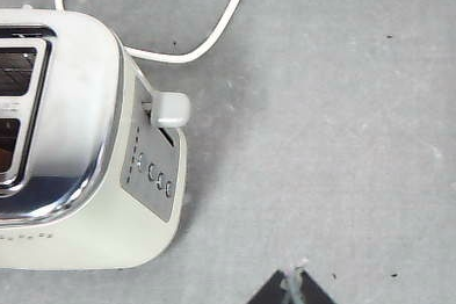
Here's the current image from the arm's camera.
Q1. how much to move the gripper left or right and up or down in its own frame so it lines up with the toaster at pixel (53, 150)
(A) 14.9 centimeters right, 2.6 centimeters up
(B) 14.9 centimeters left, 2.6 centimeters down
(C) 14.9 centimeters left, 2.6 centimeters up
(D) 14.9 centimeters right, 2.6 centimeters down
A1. (B) 14.9 centimeters left, 2.6 centimeters down

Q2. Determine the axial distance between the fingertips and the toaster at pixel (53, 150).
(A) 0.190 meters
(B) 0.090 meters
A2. (A) 0.190 meters

